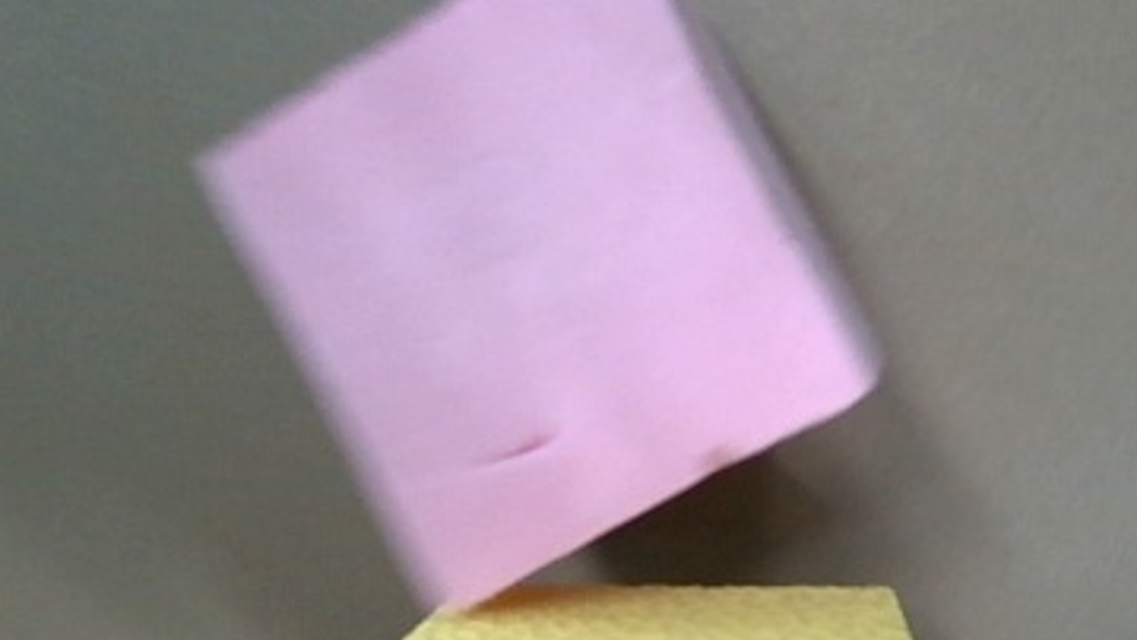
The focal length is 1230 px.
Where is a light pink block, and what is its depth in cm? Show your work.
Pixel: (524, 239)
Opposite edges: (412, 27), (661, 498)
Size in pixels = √((661 − 412)² + (498 − 27)²) = 533 px
Real size ≈ 6.5 cm
Depth = focal length × real size ÷ size in pixels = 1230 × 6.5 ÷ 533 = 15.0 cm
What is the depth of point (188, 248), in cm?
21.5
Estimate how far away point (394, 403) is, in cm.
15.5
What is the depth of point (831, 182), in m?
0.199
